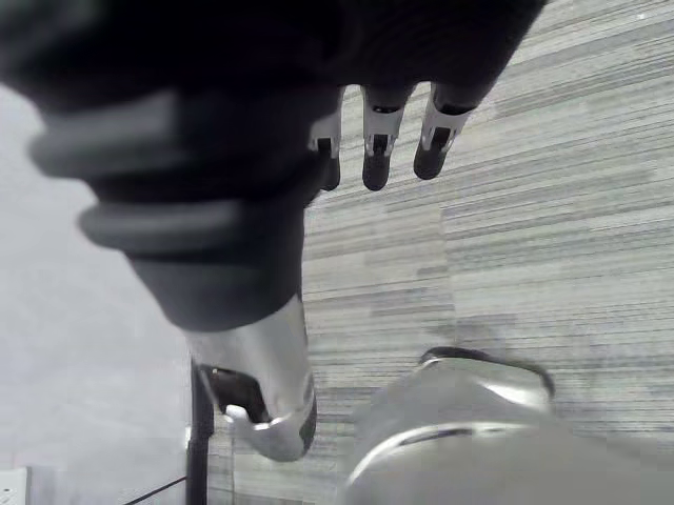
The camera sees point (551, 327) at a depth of 0.490 m.
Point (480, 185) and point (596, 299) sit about 0.253 m from each other.
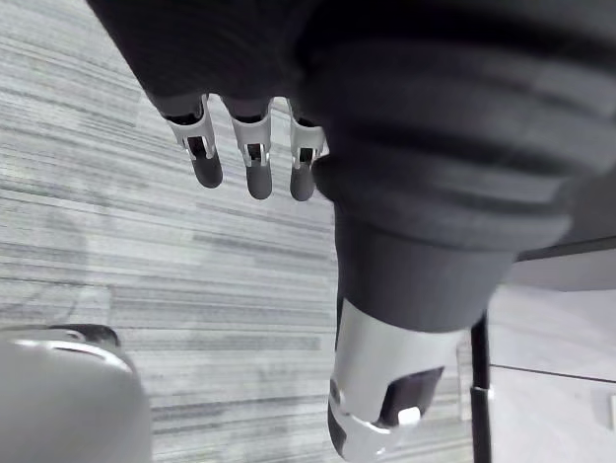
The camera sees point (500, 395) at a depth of 0.865 m.
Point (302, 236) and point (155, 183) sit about 0.341 m from each other.
